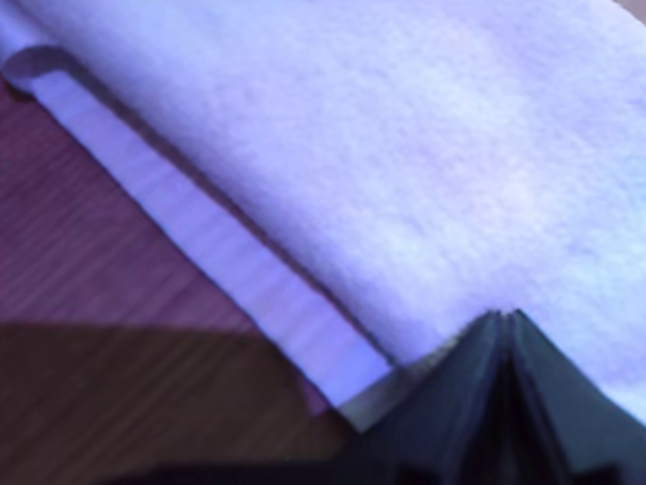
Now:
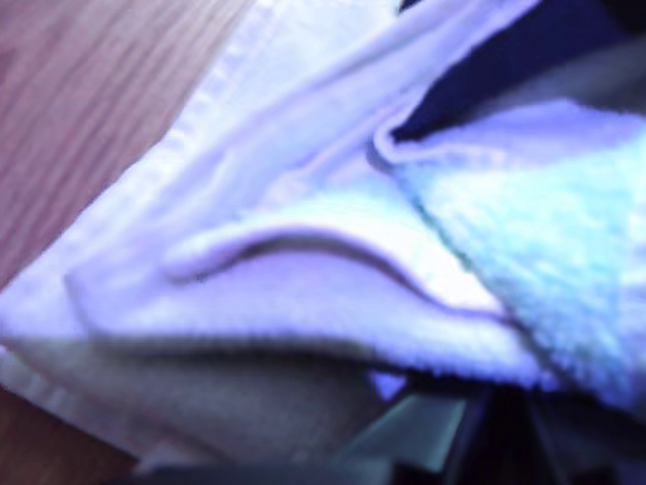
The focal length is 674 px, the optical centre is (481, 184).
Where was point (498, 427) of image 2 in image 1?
on the gripper
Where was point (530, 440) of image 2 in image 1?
on the gripper
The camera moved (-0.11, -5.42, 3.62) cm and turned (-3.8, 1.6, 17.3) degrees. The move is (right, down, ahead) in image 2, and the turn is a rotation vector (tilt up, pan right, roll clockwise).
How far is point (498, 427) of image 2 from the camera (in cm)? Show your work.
Same point in image 1: it moves with the camera, so can't triangulate
Estimated depth: about 11.4 cm
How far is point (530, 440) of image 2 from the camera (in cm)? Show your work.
Same point in image 1: it moves with the camera, so can't triangulate
Estimated depth: about 9.8 cm
